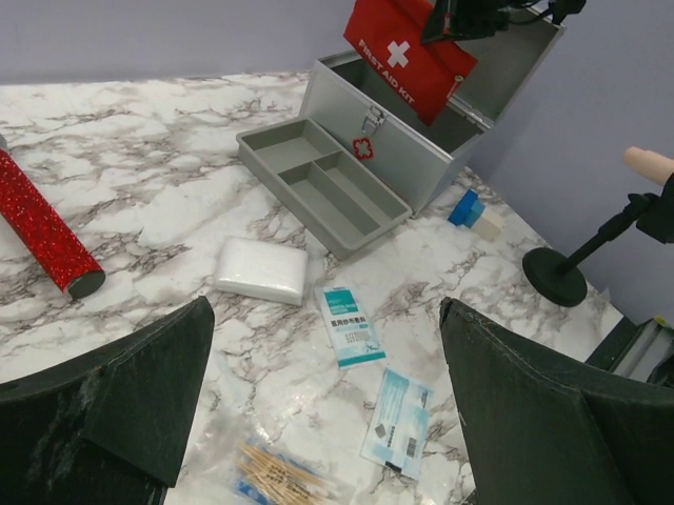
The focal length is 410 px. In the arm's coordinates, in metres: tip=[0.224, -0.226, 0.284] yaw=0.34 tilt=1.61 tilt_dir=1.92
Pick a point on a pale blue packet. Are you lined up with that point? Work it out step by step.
Pale blue packet: pixel (394, 442)
Spot straight below the gripper: (225, 485)
Offset right in the picture ≈ 0.156 m
Offset up in the picture ≈ 0.050 m
Picture right, in the arm's axes = (cos(yaw), sin(yaw)) = (cos(0.34), sin(0.34)) = (0.943, 0.333)
Picture up, in the arm's axes = (-sin(yaw), cos(yaw)) = (-0.333, 0.943)
Move = offset right × picture right + offset up × picture up = 0.156 × (0.943, 0.333) + 0.050 × (-0.333, 0.943) = (0.130, 0.099) m
Target = tip + move = (0.224, -0.226) + (0.130, 0.099) = (0.354, -0.127) m
Length of the move = √(0.130² + 0.099²) = 0.163 m
Lined up (within 0.02 m)? 0.163 ≥ 0.02, so no
